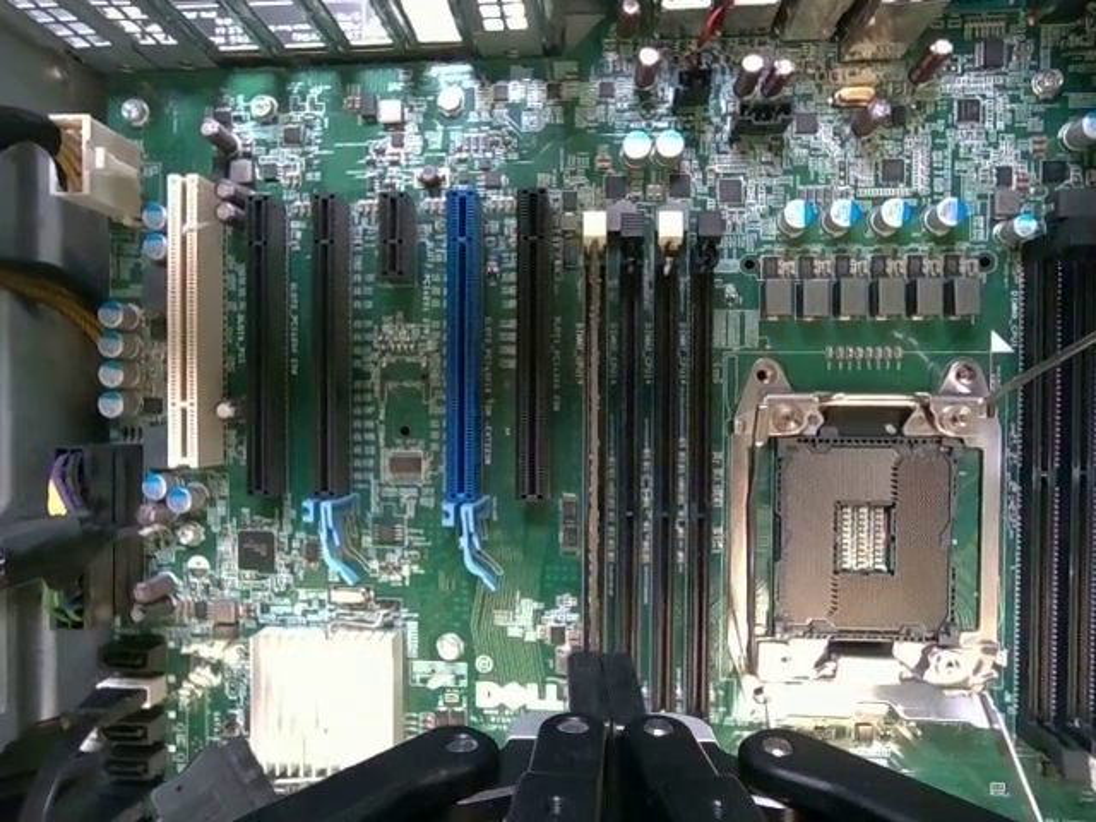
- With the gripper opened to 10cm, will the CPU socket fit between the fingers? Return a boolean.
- true
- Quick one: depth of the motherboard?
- 20.5cm
